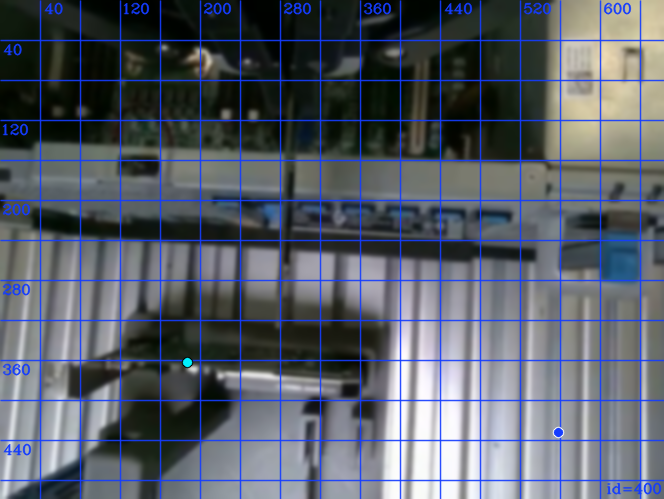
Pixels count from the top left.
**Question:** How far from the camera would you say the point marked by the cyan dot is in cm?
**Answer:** About 29 centimeters

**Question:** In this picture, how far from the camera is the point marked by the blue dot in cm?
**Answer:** About 34 centimeters

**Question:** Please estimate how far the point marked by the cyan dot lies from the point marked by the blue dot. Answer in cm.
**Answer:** About 26 centimeters

